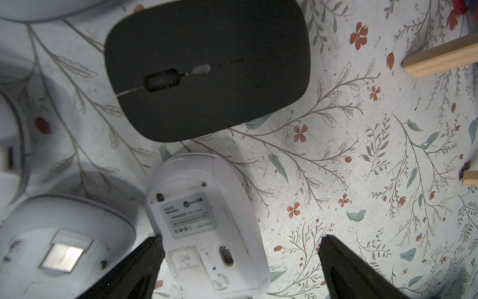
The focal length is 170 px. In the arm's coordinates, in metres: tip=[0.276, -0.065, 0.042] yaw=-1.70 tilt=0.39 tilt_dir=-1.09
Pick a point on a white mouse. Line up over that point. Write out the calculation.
White mouse: pixel (204, 222)
Where the gripper would land: (238, 244)
Error right in the image ≈ -0.018 m
Error up in the image ≈ 0.016 m
Image right, in the arm's axes = (cos(yaw), sin(yaw)) = (cos(-1.70), sin(-1.70)) = (-0.129, -0.992)
Image up, in the arm's axes = (-sin(yaw), cos(yaw)) = (0.992, -0.129)
Move = error right × image right + error up × image up = -0.018 × (-0.129, -0.992) + 0.016 × (0.992, -0.129) = (0.018, 0.016) m
New position = tip + move = (0.276, -0.065) + (0.018, 0.016) = (0.294, -0.049) m
Distance to move = √(0.018² + 0.016²) = 0.024 m
Lined up already (within 0.02 m)? 0.024 ≥ 0.02, so no
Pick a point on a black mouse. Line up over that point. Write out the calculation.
Black mouse: pixel (207, 70)
Where the gripper would land: (238, 244)
Error right in the image ≈ -0.012 m
Error up in the image ≈ 0.087 m
Image right, in the arm's axes = (cos(yaw), sin(yaw)) = (cos(-1.70), sin(-1.70)) = (-0.129, -0.992)
Image up, in the arm's axes = (-sin(yaw), cos(yaw)) = (0.992, -0.129)
Move = error right × image right + error up × image up = -0.012 × (-0.129, -0.992) + 0.087 × (0.992, -0.129) = (0.088, 0.001) m
New position = tip + move = (0.276, -0.065) + (0.088, 0.001) = (0.364, -0.064) m
Distance to move = √(0.088² + 0.001²) = 0.088 m
Lined up already (within 0.02 m)? 0.088 ≥ 0.02, so no
